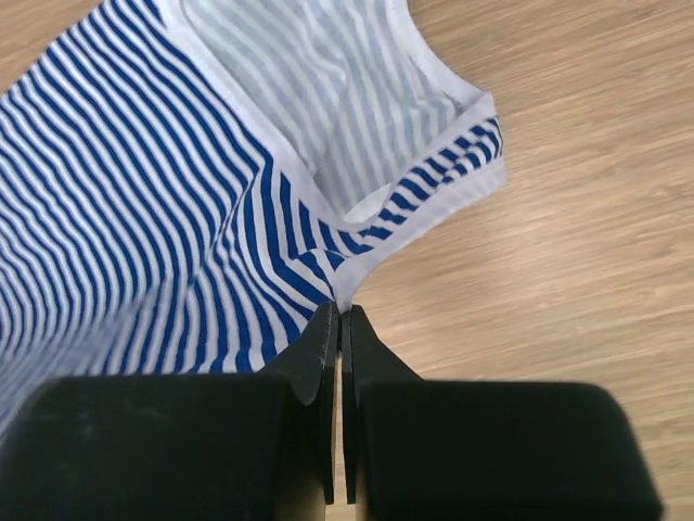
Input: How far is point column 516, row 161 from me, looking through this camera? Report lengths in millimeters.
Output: Roughly 229 mm
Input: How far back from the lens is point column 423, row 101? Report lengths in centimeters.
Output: Roughly 21.9 cm
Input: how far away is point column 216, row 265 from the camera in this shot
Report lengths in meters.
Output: Roughly 0.257 m
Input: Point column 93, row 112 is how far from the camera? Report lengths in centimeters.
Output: Roughly 24.3 cm
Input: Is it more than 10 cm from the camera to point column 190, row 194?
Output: Yes
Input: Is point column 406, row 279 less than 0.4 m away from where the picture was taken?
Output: Yes
